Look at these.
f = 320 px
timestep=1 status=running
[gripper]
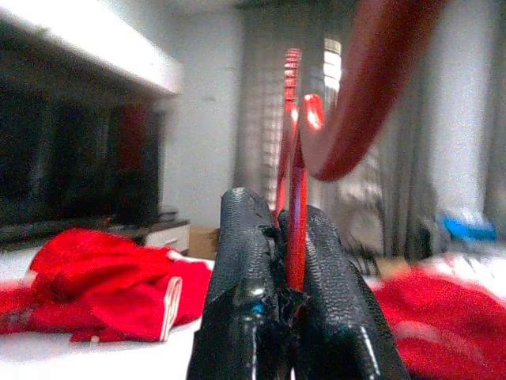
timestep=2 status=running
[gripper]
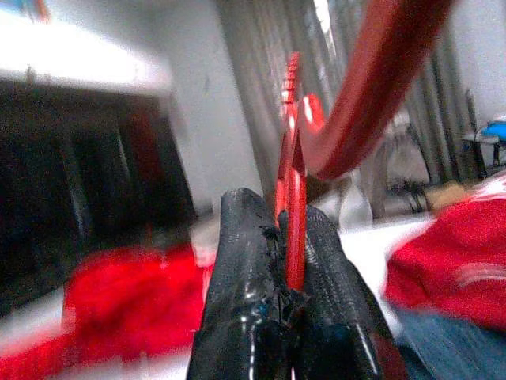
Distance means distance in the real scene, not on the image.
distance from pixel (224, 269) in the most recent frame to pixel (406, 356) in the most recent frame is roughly 0.324 meters
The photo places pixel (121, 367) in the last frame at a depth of 0.474 meters.
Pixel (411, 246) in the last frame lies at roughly 0.424 meters from the camera.
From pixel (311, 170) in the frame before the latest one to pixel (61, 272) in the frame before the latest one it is 0.489 meters.
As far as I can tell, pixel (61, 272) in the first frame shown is 0.445 meters from the camera.
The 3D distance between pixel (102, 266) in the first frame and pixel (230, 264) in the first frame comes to 0.461 meters.
